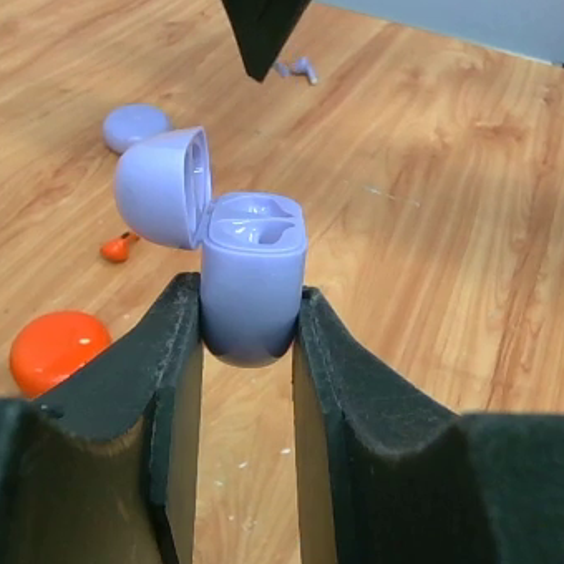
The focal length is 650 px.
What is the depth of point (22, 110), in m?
0.505
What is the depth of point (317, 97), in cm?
55.5
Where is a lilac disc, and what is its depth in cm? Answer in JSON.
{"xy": [130, 125], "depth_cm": 46.4}
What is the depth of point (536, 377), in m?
0.343
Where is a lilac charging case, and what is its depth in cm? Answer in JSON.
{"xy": [251, 238], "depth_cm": 12.2}
